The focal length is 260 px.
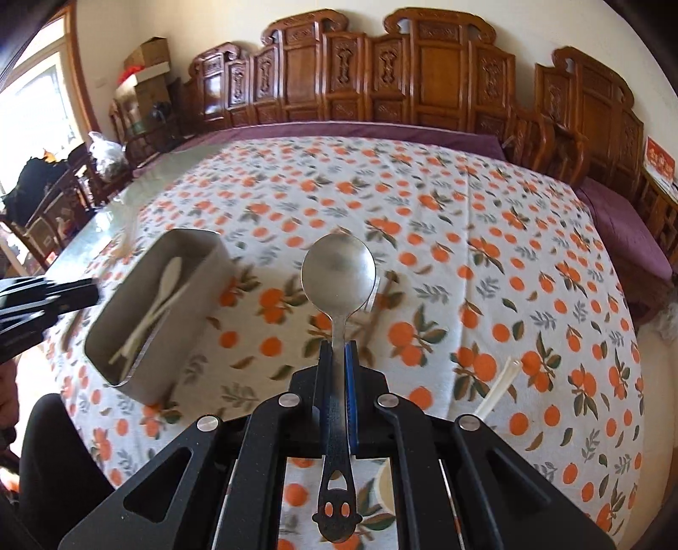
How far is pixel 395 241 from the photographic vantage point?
317 millimetres

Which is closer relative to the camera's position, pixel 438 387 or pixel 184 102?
pixel 438 387

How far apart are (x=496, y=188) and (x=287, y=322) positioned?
43.0 cm

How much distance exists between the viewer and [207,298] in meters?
0.261

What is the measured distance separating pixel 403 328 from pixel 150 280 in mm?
324

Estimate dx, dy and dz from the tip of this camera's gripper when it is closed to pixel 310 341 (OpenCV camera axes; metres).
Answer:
(-0.026, 0.016, 0.110)

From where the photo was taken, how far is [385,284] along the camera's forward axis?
0.275 m

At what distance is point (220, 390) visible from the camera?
21.1cm

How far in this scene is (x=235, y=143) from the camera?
0.703 m

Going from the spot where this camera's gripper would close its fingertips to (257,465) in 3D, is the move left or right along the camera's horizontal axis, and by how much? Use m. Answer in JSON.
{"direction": "left", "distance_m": 0.021}

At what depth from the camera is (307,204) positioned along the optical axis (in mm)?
391

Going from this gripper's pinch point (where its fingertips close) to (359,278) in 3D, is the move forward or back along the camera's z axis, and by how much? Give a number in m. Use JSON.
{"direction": "forward", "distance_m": 0.021}

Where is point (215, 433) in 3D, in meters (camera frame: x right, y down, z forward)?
(-0.035, 0.043, 0.060)

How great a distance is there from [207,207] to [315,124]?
3.017ft

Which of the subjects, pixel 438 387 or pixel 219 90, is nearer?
pixel 438 387

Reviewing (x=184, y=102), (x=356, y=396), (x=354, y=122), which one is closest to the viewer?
(x=356, y=396)

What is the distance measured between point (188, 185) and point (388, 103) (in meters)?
0.978

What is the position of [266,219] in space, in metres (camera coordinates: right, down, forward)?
(-0.108, -0.100, 0.378)

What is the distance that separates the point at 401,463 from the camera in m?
0.053

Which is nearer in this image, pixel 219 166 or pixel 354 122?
pixel 219 166

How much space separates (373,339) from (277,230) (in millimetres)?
209

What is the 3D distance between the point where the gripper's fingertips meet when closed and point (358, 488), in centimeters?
11.7

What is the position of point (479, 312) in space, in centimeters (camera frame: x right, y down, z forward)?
(14.5, 2.8, 23.9)

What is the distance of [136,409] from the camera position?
0.634 ft

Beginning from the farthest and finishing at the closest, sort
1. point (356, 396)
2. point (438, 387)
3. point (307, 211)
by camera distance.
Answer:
point (307, 211)
point (438, 387)
point (356, 396)

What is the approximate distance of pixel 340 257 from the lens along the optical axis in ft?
0.508

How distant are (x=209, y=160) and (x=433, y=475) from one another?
32.17 inches
